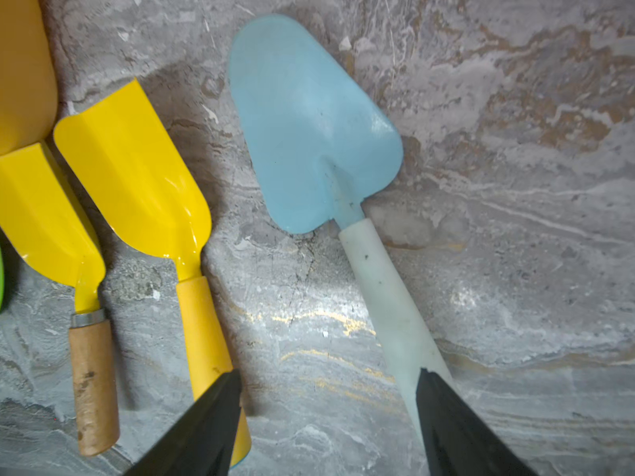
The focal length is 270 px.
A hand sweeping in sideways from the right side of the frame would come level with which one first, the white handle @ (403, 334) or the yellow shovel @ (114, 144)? the white handle
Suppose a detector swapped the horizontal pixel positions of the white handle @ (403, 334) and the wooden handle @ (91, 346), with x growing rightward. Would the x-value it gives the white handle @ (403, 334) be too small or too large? too small
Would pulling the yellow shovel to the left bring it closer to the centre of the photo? no
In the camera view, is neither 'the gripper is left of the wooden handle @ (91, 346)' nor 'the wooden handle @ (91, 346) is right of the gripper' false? no
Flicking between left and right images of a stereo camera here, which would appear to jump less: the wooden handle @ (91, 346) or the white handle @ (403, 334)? the wooden handle
